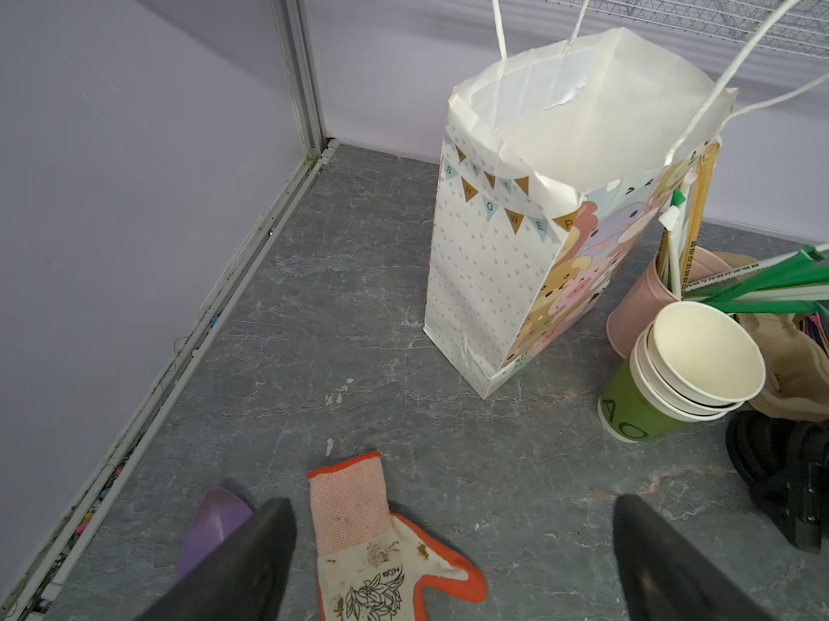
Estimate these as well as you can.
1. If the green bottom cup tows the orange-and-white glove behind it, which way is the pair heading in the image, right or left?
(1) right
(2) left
(1) right
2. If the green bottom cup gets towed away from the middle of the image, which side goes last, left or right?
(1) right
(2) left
(2) left
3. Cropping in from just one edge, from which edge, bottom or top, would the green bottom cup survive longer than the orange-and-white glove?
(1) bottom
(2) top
(1) bottom
